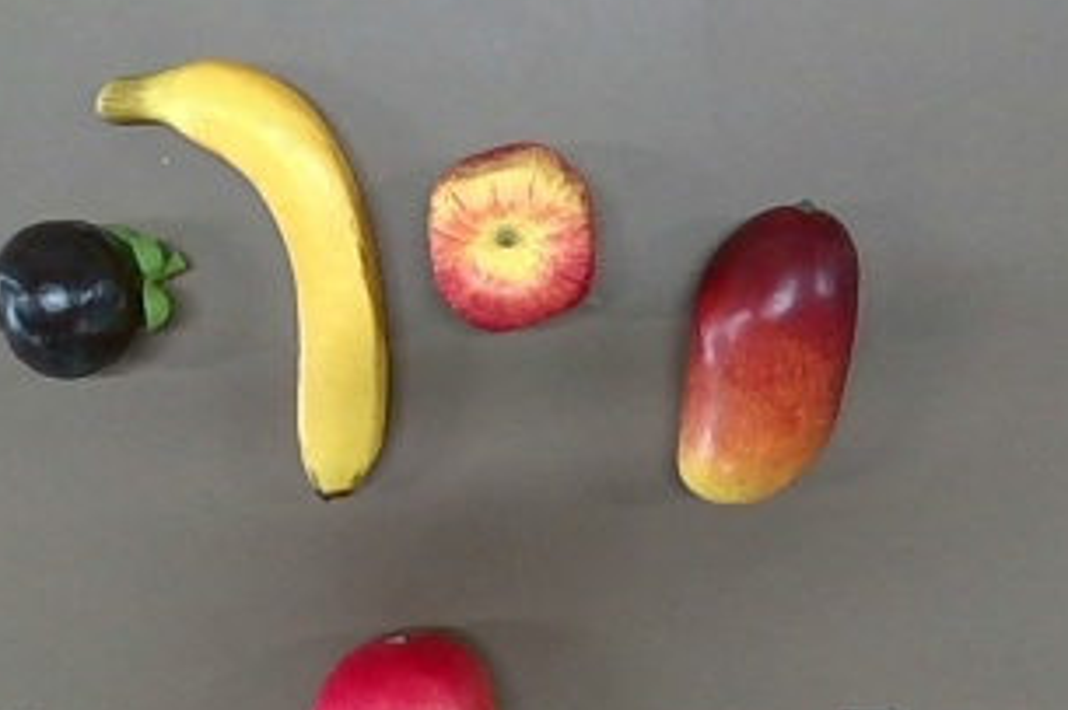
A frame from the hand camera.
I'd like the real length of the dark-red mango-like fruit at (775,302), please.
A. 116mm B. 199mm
A
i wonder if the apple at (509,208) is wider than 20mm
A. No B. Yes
B
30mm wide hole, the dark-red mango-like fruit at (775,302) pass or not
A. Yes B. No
B
